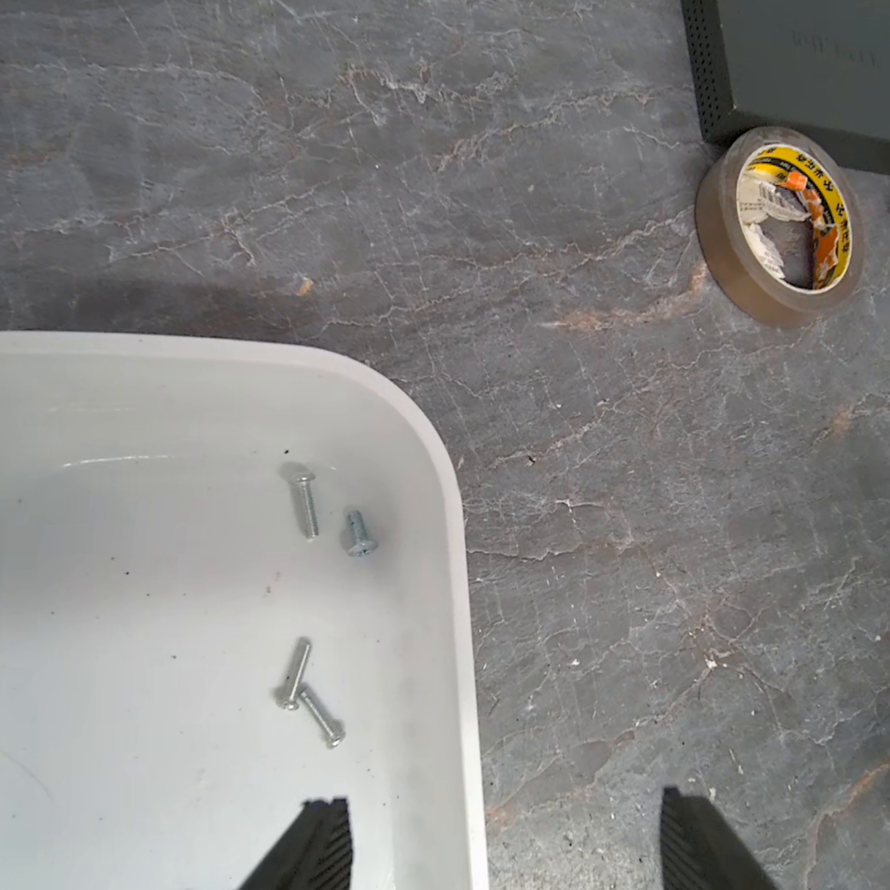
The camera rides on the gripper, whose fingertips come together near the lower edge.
| tool-frame up/down offset to the black box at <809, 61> | 14.6 centimeters up |
| fingers-to-brown tape roll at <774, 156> vertical offset, tool frame | 10.1 centimeters up |
| the brown tape roll axial distance ahead of gripper | 30.4 centimeters |
| the black box sideways distance from gripper | 17.4 centimeters to the right |
| left or right from the jaws to the brown tape roll | Right |
| the screw at <303, 692> left/right of gripper | Left |
| remaining gripper advance to the screw at <303, 692> | 10.1 centimeters |
